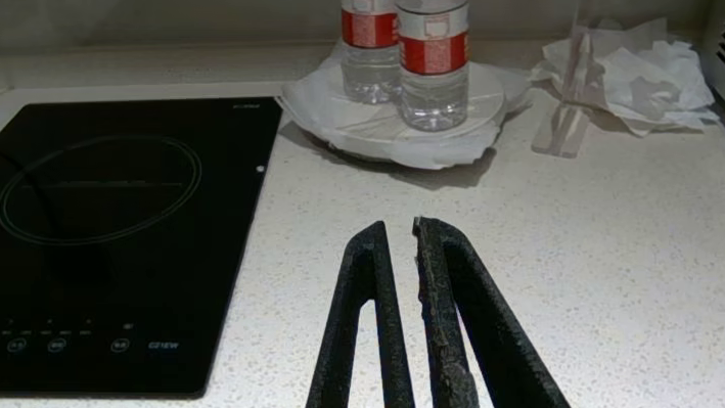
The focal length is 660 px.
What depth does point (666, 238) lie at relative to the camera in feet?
1.78

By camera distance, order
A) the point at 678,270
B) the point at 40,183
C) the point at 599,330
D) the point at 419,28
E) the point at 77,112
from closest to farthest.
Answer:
the point at 599,330, the point at 678,270, the point at 419,28, the point at 40,183, the point at 77,112

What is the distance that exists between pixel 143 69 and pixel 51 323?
1.375ft

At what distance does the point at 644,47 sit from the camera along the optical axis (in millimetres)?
743

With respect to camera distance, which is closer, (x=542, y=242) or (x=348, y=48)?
(x=542, y=242)

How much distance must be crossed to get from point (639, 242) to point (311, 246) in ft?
0.89

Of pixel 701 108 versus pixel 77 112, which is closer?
pixel 701 108

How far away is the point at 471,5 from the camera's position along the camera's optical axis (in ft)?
2.52

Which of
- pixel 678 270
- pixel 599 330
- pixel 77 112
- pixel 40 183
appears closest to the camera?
pixel 599 330

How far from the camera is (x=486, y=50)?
0.79 meters

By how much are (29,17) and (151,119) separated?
0.22 metres

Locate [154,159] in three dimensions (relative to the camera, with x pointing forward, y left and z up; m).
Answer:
(0.668, 0.211, 0.044)

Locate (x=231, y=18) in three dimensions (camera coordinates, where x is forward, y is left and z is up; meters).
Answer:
(0.791, 0.156, 0.216)

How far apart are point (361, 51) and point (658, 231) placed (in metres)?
0.32

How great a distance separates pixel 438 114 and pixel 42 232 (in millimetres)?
373

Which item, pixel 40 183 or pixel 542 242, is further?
pixel 40 183

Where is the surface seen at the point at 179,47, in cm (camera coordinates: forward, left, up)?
(81.3, 22.4, 18.8)

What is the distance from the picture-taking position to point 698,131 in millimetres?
675

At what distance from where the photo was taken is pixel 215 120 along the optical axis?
0.73 meters

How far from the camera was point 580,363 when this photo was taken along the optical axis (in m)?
0.44

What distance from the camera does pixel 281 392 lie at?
1.403ft

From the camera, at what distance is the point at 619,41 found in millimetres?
750

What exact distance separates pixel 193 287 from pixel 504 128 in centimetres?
36.6
